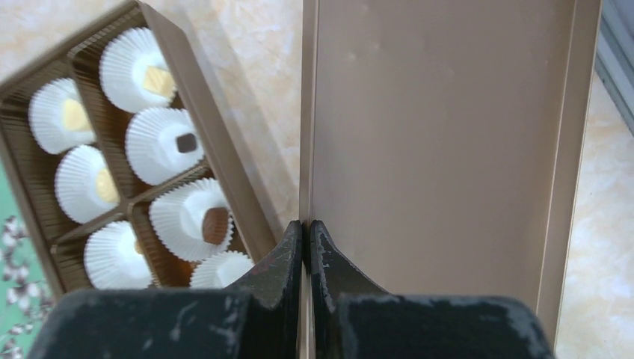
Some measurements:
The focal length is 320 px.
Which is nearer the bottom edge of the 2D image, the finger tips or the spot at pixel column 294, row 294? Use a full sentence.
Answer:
The spot at pixel column 294, row 294 is closer to the bottom edge than the finger tips.
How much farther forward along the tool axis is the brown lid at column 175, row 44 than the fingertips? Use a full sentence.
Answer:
The along-axis distance from the fingertips to the brown lid at column 175, row 44 works out to 8.3in.
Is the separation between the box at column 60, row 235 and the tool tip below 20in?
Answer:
yes
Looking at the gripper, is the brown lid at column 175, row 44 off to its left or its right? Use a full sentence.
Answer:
With respect to the fingers, the brown lid at column 175, row 44 is located on the left.
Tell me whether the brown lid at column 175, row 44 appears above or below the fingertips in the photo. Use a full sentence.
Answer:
The brown lid at column 175, row 44 appears above the fingertips in the photo.
